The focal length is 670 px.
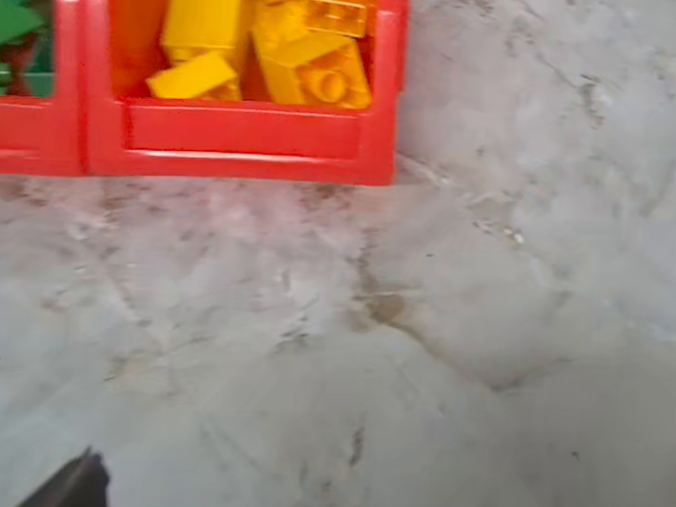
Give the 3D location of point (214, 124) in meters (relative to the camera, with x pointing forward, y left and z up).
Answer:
(0.270, 0.047, 0.049)

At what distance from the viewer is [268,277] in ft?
0.93

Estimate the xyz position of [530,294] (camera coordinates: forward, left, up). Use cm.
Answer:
(27.0, -7.9, -1.4)

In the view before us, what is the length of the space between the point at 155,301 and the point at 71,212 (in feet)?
0.19

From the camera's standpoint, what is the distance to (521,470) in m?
0.24

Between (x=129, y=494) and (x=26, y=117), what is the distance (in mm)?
136

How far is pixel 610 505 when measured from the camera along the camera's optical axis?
0.755ft

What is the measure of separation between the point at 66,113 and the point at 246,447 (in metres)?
0.14

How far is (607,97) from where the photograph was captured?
321 mm

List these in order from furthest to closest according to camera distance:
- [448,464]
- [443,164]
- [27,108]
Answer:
[443,164] > [27,108] > [448,464]

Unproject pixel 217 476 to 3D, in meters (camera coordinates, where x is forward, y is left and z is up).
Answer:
(0.247, 0.037, -0.065)

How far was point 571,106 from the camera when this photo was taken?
31.9 cm

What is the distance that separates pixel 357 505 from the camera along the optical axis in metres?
0.24

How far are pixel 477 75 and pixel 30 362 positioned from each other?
0.739 ft

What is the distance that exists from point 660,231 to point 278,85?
18.0 centimetres

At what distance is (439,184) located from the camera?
0.30 m

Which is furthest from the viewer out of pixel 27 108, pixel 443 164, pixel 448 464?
pixel 443 164

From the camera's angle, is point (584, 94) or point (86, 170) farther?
point (584, 94)

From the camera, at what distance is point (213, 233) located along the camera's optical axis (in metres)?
0.29

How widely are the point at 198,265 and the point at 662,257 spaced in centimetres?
19.3

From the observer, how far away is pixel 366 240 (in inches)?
11.33

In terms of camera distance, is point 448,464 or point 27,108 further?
point 27,108
